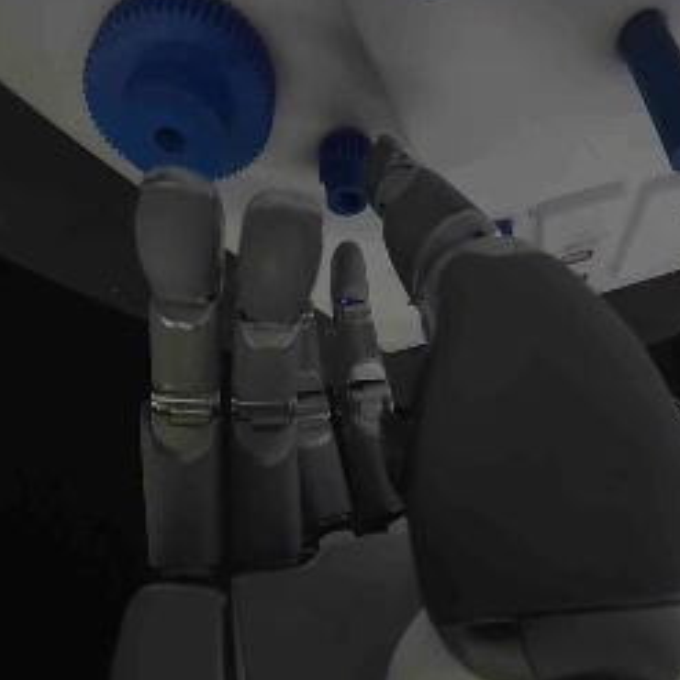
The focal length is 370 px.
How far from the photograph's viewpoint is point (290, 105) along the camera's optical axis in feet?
0.395

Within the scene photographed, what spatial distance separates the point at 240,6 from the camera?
3.48 inches

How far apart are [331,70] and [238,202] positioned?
0.073m

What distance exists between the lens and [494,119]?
0.109m

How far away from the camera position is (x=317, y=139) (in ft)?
0.441

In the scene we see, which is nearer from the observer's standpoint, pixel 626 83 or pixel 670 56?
pixel 670 56

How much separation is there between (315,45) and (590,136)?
12.0 centimetres

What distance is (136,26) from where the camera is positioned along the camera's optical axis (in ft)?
0.263

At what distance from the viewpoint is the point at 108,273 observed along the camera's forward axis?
0.218m

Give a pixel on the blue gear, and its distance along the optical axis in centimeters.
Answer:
(183, 75), 9.0 centimeters

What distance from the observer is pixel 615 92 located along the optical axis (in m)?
0.090

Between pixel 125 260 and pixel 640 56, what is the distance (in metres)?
0.255

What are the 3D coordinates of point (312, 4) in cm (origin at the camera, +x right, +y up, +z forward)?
(-1.1, 7.5, 8.9)

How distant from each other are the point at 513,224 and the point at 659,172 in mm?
89

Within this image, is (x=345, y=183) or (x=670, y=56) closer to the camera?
(x=670, y=56)

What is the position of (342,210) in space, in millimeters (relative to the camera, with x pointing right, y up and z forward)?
(0, 39, 136)

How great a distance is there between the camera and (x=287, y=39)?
9.9 centimetres
